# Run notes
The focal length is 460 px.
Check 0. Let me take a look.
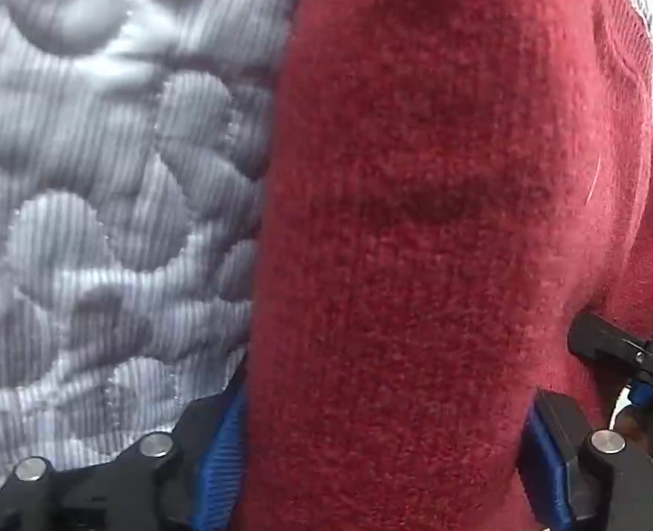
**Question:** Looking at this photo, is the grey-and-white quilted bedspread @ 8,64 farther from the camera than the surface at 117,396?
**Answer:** no

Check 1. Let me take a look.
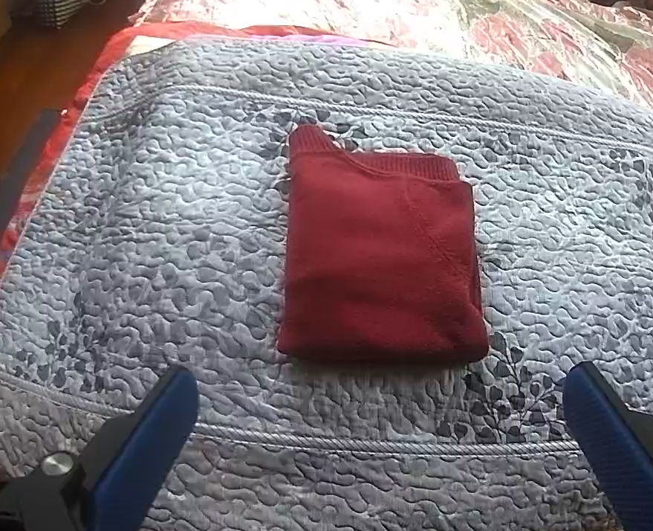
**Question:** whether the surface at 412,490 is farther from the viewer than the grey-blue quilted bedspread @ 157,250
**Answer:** no

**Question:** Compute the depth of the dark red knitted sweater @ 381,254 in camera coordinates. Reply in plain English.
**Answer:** I'd say 0.517 metres.

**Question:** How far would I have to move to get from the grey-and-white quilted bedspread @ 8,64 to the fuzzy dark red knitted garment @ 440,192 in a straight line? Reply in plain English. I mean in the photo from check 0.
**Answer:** 0.073 metres

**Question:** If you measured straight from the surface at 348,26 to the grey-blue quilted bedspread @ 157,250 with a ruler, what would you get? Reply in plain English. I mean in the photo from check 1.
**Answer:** I'd say 0.861 metres.

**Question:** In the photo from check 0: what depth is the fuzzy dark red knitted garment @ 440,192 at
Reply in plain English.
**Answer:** Looks like 0.073 metres.

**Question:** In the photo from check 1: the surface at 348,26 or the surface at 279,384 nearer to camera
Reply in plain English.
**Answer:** The surface at 279,384 is the nearer one.

